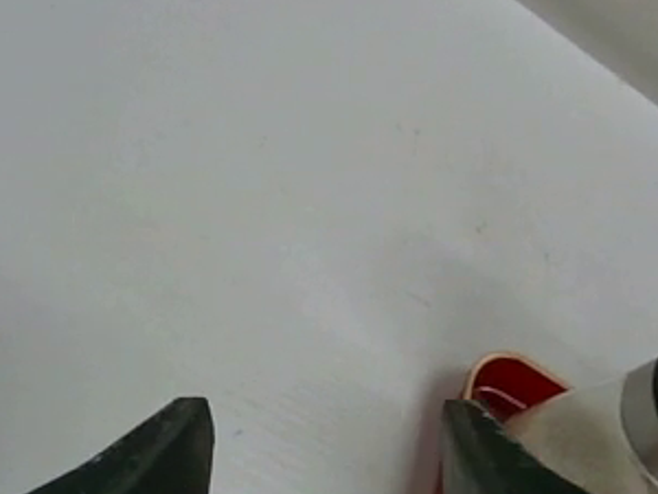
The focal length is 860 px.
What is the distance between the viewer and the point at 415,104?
0.451 m

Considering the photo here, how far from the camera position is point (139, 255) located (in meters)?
0.316

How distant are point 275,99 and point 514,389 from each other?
0.553 feet

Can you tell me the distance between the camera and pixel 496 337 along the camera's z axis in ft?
1.286

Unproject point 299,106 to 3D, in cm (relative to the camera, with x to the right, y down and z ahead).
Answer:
(-1.3, -6.4, 40.3)

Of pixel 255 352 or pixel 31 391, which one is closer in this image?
pixel 31 391

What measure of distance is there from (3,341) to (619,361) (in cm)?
29.8

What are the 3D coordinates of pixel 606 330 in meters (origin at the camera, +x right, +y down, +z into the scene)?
(0.144, 0.043, 0.437)

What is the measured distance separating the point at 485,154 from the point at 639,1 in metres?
0.210

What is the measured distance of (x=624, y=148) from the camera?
1.783 feet

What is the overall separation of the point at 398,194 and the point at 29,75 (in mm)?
168

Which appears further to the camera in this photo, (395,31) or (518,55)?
(518,55)

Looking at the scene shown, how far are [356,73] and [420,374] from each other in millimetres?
164

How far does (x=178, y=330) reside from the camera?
1.011ft

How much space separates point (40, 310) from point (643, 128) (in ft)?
1.401

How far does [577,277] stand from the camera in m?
0.446

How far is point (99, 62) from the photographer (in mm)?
356

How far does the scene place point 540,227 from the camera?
453 mm

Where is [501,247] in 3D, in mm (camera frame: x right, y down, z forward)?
(86, 1, 427)

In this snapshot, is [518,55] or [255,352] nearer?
[255,352]

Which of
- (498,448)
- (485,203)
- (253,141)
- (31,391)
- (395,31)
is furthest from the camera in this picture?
(395,31)

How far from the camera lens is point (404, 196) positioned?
1.344ft

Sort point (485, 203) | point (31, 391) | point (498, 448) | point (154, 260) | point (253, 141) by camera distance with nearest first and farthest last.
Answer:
point (498, 448) < point (31, 391) < point (154, 260) < point (253, 141) < point (485, 203)
